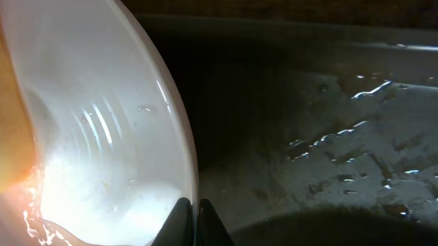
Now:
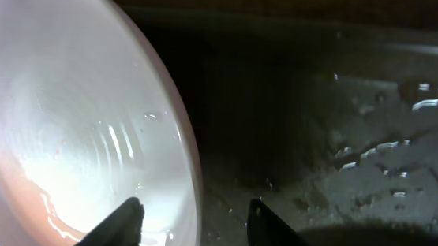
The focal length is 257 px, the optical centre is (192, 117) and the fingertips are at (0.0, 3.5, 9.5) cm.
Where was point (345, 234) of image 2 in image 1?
[299, 222]
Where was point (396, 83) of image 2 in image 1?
[335, 75]
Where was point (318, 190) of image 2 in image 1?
[275, 180]
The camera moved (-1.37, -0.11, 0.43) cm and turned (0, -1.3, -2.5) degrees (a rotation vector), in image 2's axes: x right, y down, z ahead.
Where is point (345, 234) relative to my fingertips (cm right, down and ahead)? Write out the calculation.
Same point in image 1: (299, 222)
Lens distortion: small
Without the rotation = (299, 222) rotated by (0, 1.3, 2.5) degrees = (301, 228)
Parallax in x = 301 - 345 = -44 px
Pixels from centre = 301 - 192 = 109 px
Depth = (focal length * move right - pixels from centre * move ahead) / parallax = (257 * (-1.37) - 109 * 0.43) / (-44) = (-352.09 - 46.87) / (-44) = -398.96 / (-44) = 9.1 cm
Right of the camera = (x - centre x) * depth / focal length = (345 - 192) * 9.1 / 257 = 5.4 cm
Down from the camera = (y - centre y) * depth / focal length = (234 - 117) * 9.1 / 257 = 4.1 cm
Offset = (right, down, depth) - fingertips = (5.4, 4.1, 9.1) - (0.0, 3.5, 9.5) = (5.4, 0.6, -0.4) cm
Between the fingers? no
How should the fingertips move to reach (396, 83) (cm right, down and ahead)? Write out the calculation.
Same point in image 1: (335, 75)
Lens distortion: small
Without the rotation = (335, 75) rotated by (0, 1.3, 2.5) degrees = (344, 81)
Parallax in x = 344 - 396 = -52 px
Pixels from centre = 344 - 192 = 152 px
Depth = (focal length * move right - pixels from centre * move ahead) / parallax = (257 * (-1.37) - 152 * 0.43) / (-52) = (-352.09 - 65.36) / (-52) = -417.45 / (-52) = 8.0 cm
Right of the camera = (x - centre x) * depth / focal length = (396 - 192) * 8.0 / 257 = 6.4 cm
Down from the camera = (y - centre y) * depth / focal length = (83 - 117) * 8.0 / 257 = -1.1 cm
Offset = (right, down, depth) - fingertips = (6.4, -1.1, 8.0) - (0.0, 3.5, 9.5) = (6.4, -4.6, -1.5) cm
Between the fingers? no
